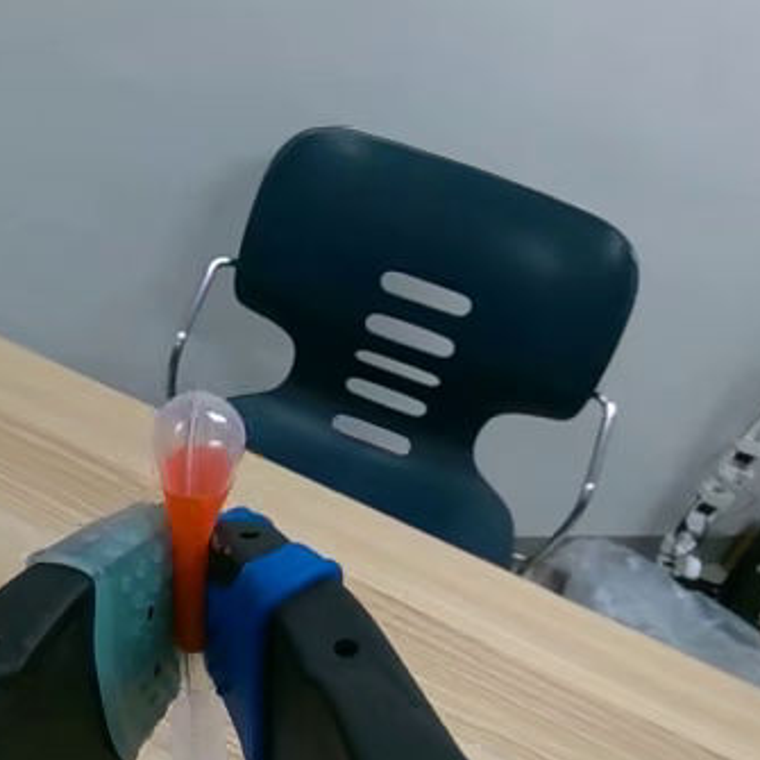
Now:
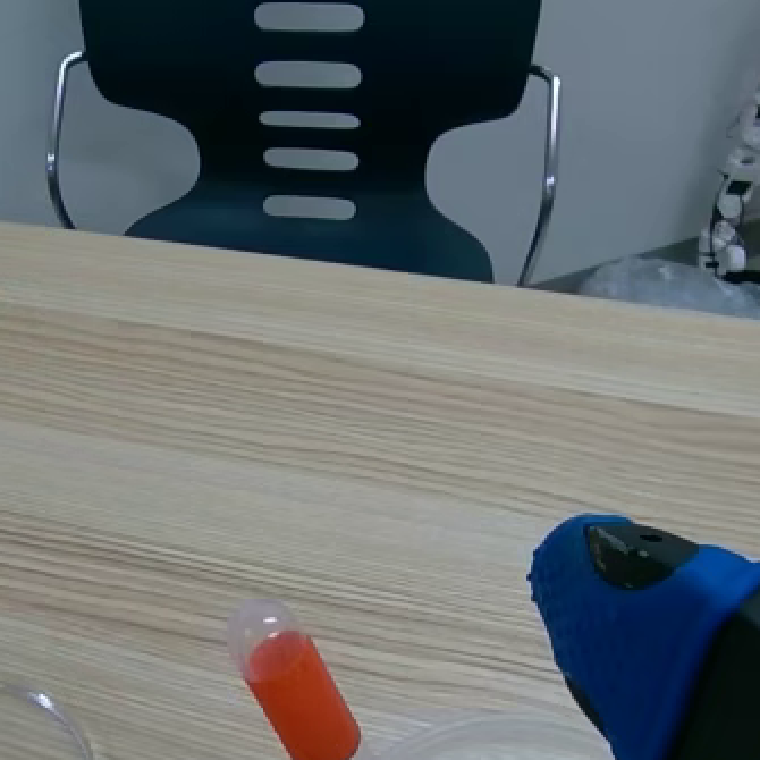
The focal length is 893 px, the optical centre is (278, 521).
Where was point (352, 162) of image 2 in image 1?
[421, 410]
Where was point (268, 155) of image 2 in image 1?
[351, 382]
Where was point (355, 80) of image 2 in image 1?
[447, 351]
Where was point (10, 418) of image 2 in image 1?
hidden
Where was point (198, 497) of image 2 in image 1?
hidden
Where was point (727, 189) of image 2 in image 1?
[696, 507]
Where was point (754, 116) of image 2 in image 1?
[731, 457]
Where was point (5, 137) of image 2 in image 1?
[134, 296]
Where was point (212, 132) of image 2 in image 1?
[311, 350]
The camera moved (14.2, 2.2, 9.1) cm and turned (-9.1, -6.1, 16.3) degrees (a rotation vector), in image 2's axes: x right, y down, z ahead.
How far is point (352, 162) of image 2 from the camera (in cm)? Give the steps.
In image 1: (421, 410)
Lens distortion: small
Without the rotation = (421, 410) rotated by (9.1, 6.1, -16.3) degrees = (466, 207)
Parallax in x = 466 − 352 = 114 px
Pixels from centre = 466 − 278 = 188 px
Depth = (focal length × move right − pixels from centre × move ahead) / parallax = (893 × 14.2 − 188 × 9.1) / 114 = (12680.6 − 1710.8) / 114 = 10969.8 / 114 = 96.2 cm
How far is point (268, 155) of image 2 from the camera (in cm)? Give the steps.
In image 1: (351, 382)
Lens distortion: small
Without the rotation = (351, 382) rotated by (9.1, 6.1, -16.3) degrees = (386, 201)
Parallax in x = 386 − 268 = 118 px
Pixels from centre = 386 − 278 = 108 px
Depth = (focal length × move right − pixels from centre × move ahead) / parallax = (893 × 14.2 − 108 × 9.1) / 118 = (12680.6 − 982.8) / 118 = 11697.8 / 118 = 99.1 cm
